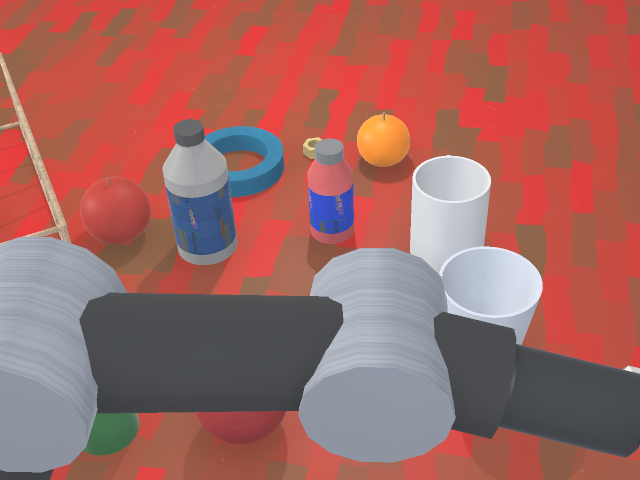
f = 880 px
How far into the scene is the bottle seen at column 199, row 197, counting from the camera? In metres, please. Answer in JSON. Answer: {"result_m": 0.895}
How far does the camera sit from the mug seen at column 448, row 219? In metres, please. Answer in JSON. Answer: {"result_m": 0.878}
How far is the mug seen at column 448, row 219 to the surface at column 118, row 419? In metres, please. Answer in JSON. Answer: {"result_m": 0.369}
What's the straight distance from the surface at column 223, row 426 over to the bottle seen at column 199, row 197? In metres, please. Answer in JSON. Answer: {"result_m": 0.259}
